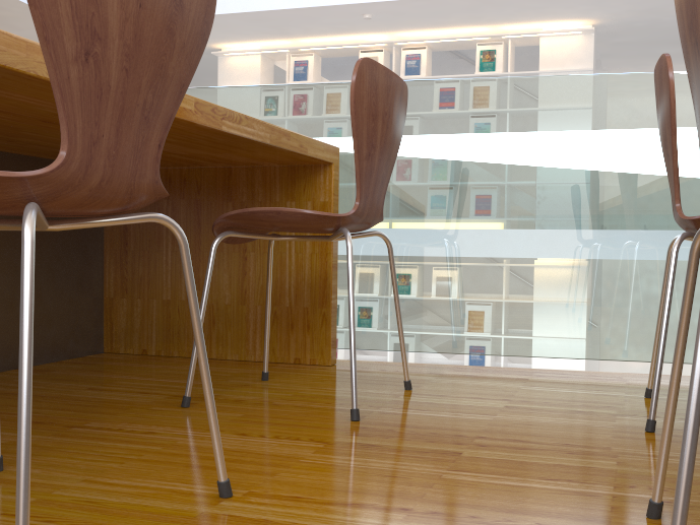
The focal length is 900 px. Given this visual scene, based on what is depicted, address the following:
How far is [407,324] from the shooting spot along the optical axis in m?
2.56

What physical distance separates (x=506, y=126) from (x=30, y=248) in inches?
72.9

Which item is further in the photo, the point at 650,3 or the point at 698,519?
the point at 650,3

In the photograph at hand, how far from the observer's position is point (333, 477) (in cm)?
127

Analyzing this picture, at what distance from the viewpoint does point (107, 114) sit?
94cm

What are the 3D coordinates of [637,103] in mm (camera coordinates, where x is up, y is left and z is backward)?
(421, -760, -2412)

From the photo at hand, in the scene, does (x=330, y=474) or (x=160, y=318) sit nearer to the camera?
(x=330, y=474)

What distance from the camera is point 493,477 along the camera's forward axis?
50.7 inches

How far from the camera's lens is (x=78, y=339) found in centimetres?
258

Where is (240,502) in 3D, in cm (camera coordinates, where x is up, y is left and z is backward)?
(-31, 14, -114)

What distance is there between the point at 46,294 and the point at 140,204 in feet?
4.89

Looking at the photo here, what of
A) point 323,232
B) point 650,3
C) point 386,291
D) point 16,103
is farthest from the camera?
point 650,3

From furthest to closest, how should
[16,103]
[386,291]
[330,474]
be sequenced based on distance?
1. [386,291]
2. [16,103]
3. [330,474]

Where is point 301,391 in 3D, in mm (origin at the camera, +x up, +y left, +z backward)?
(-293, 111, -2035)

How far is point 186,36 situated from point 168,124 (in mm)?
105

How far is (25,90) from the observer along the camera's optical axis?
136 centimetres

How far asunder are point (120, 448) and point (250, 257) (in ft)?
3.82

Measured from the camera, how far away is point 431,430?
162 cm

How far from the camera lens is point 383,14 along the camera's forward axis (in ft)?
25.6

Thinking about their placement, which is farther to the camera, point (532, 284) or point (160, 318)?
point (160, 318)

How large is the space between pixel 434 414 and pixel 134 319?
3.96 feet

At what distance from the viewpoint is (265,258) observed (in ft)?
8.31

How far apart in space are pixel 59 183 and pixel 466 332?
5.78ft
